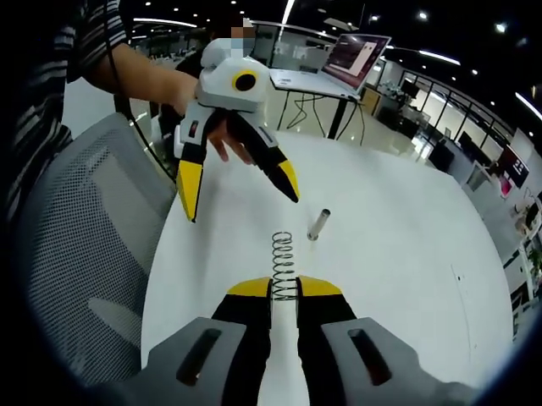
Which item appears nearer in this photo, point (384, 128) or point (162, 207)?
point (162, 207)

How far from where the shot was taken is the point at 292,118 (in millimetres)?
2545

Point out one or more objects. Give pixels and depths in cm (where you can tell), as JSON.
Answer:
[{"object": "spring", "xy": [284, 262]}, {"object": "pin", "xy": [317, 224], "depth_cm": 23.7}, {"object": "grey mesh chair", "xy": [76, 254]}, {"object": "laptop", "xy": [351, 59], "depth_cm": 43.9}]

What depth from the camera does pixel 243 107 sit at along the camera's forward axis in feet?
0.630

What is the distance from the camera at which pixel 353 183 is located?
37.4cm

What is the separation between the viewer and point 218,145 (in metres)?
0.253

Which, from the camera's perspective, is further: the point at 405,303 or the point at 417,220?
the point at 417,220

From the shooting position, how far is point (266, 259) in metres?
0.223

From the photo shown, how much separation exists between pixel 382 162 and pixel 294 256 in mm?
443

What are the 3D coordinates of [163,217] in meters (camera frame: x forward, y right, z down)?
(0.246, -0.184, 0.027)

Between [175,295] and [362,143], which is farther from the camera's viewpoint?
[362,143]

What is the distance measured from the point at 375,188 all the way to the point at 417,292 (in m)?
0.256

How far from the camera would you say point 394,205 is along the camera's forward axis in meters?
0.349

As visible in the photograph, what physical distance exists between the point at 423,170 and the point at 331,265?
655 millimetres

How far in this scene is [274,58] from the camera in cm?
379.6

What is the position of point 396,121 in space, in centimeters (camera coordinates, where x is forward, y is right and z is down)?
(363.4, 311.4, -209.5)

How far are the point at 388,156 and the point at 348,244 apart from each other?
45.4 centimetres

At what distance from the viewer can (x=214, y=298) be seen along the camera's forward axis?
0.575ft
